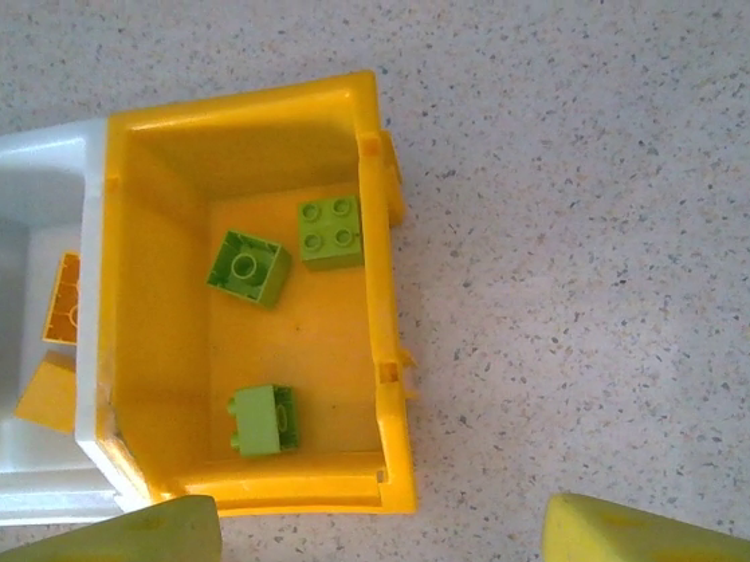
Which way should the camera turn, right or left, for the large yellow-orange plastic brick at pixel (46, 403) to leave the frame before whatever is at the centre of the current view does?
Answer:
right
Would the large yellow-orange plastic brick at pixel (46, 403) survive a crop that discards everything to the left of the gripper?
Answer:
no
